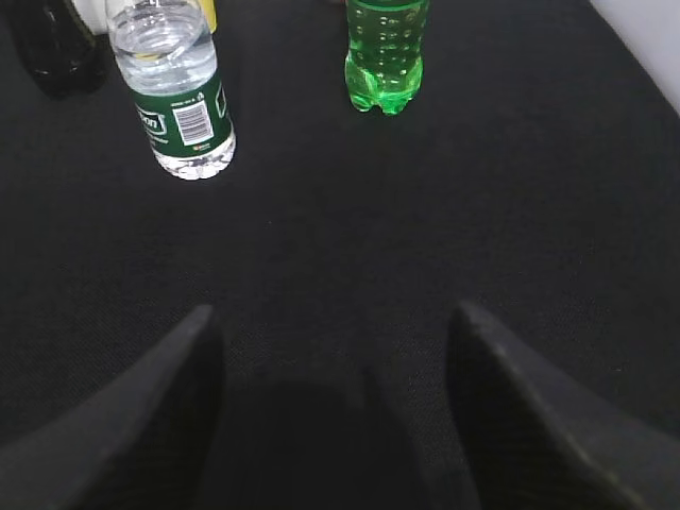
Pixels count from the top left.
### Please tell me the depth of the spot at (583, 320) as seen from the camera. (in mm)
297 millimeters.

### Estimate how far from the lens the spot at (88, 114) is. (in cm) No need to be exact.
40 centimeters.

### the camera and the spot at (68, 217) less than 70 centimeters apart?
Yes.

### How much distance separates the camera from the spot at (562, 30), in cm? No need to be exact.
47 centimeters.

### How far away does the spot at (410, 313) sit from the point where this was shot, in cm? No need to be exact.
30 centimeters.

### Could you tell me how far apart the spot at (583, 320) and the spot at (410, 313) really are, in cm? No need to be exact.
10 centimeters.

